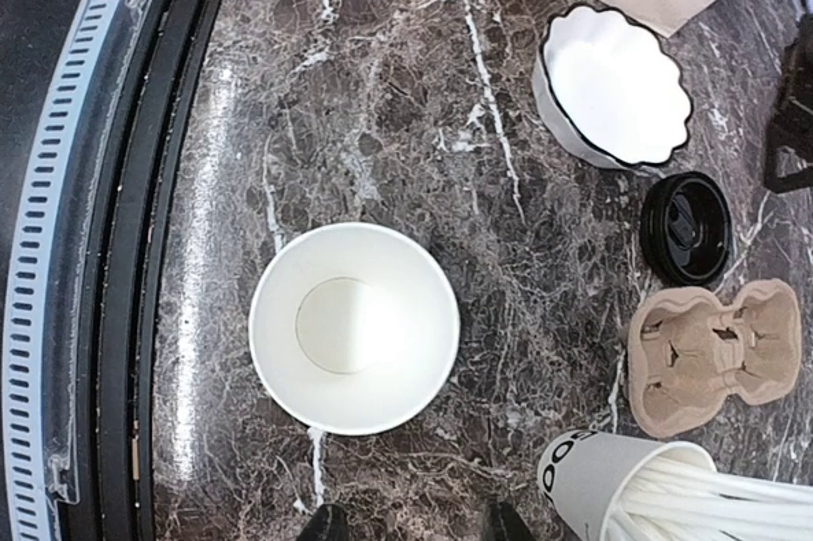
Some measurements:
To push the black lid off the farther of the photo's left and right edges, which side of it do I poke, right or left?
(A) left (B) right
B
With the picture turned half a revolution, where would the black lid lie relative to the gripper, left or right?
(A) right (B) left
B
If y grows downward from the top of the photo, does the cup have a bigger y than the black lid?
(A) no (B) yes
B
